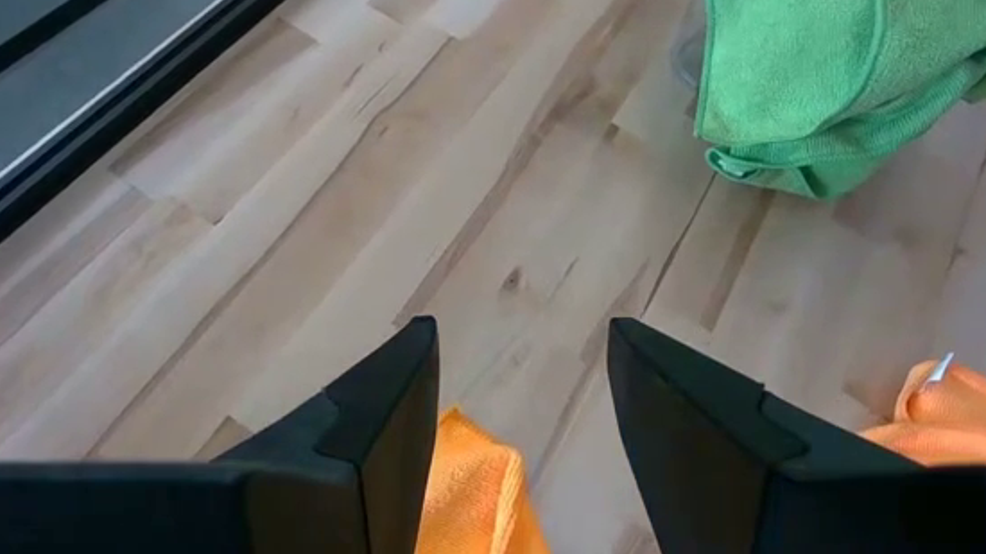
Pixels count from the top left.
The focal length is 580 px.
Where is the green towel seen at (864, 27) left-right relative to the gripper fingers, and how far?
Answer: Maybe 20.8 centimeters right.
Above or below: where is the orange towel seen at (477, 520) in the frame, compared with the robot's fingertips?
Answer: The orange towel seen at (477, 520) appears below the robot's fingertips in the frame.
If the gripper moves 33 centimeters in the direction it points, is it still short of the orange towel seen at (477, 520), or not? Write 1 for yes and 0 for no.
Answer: 0
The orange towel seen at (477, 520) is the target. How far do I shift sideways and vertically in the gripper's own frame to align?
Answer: Shift 0.8 centimeters left and 18.9 centimeters down.
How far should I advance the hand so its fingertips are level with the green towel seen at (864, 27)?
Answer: Looks like 24.7 centimeters.
